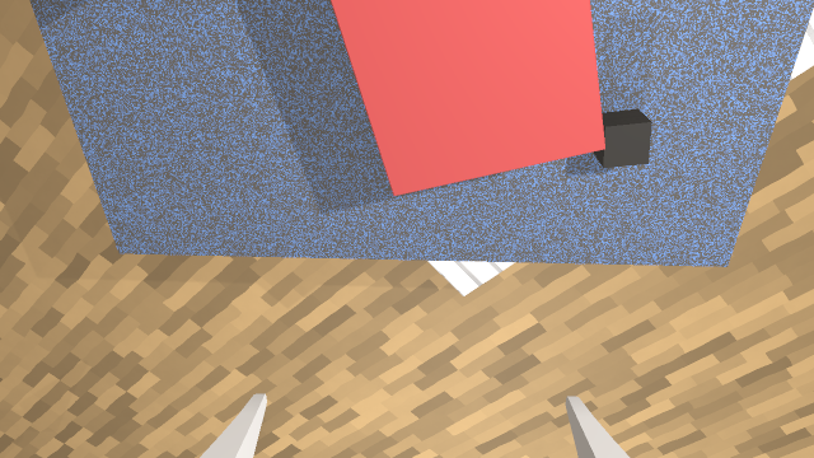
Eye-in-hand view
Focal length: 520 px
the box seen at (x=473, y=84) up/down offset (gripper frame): up: 4.9cm
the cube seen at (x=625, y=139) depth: 39.2cm
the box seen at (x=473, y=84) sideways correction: right: 3.6cm
